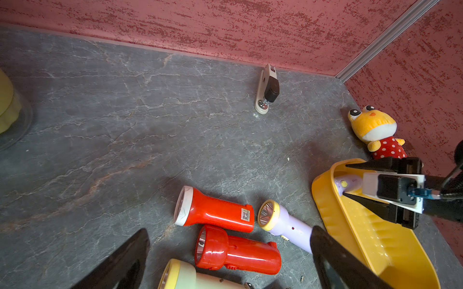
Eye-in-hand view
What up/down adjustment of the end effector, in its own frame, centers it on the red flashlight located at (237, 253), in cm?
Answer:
down by 12.7
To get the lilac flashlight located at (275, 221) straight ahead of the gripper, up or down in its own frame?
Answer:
down
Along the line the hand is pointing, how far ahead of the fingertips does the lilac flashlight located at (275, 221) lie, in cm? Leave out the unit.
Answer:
10.8
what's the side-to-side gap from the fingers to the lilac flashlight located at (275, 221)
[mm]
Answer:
right by 70
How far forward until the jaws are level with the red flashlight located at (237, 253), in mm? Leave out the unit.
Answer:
66
